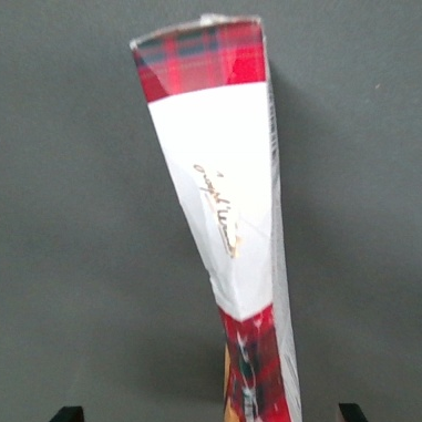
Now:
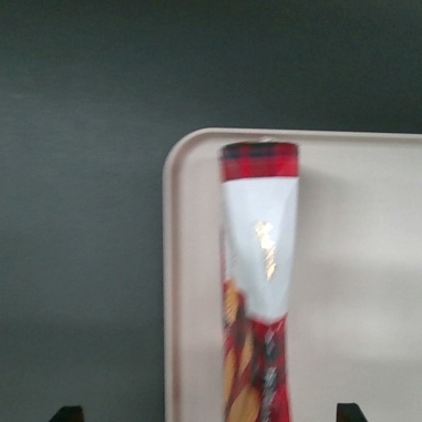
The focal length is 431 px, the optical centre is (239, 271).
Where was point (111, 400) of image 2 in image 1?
[412, 253]
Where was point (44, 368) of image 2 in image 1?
[344, 177]
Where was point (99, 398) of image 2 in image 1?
[397, 244]
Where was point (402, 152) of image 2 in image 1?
out of view
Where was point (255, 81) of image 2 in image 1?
out of view
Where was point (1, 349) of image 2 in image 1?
[297, 129]
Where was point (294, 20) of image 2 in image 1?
out of view
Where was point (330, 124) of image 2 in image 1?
out of view
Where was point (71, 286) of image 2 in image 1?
out of view
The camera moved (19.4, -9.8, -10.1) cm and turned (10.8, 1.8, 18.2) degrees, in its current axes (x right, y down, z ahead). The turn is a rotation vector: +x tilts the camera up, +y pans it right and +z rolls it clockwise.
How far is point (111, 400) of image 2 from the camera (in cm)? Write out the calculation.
Match in image 1: (412, 253)
Lens distortion: small
Without the rotation = (412, 253) rotated by (-10.8, -1.8, -18.2) degrees = (395, 282)
Disparity in x = 395 - 111 = 284 px
Pixels from centre = 395 - 239 = 156 px
Depth = (focal length * move right - pixels from centre * move ahead) / disparity = (431 * 19.4 - 156 * (-10.1)) / 284 = (8361.4 - (-1575.6)) / 284 = 9937 / 284 = 35.0 cm
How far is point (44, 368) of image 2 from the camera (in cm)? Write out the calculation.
Match in image 1: (344, 177)
Lens distortion: small
Without the rotation = (344, 177) rotated by (-10.8, -1.8, -18.2) degrees = (306, 234)
Disparity in x = 306 - 44 = 262 px
Pixels from centre = 306 - 239 = 67 px
Depth = (focal length * move right - pixels from centre * move ahead) / disparity = (431 * 19.4 - 67 * (-10.1)) / 262 = (8361.4 - (-676.7)) / 262 = 9038.1 / 262 = 34.5 cm
